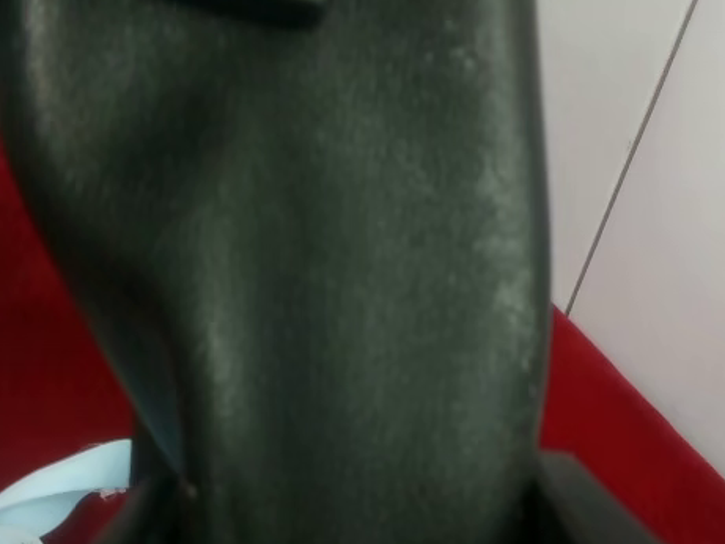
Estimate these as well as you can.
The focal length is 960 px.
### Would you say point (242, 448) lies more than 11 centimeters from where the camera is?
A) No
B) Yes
A

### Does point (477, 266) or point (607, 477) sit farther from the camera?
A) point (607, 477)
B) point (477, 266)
A

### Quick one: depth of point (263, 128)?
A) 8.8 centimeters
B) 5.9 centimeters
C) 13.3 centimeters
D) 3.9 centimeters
A

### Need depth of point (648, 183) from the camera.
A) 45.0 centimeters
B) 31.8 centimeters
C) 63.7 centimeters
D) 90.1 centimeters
A

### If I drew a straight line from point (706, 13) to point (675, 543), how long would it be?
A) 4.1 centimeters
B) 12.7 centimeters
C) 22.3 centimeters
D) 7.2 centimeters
C

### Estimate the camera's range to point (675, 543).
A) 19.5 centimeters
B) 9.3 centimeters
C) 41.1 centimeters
C

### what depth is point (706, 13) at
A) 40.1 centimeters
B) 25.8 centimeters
A

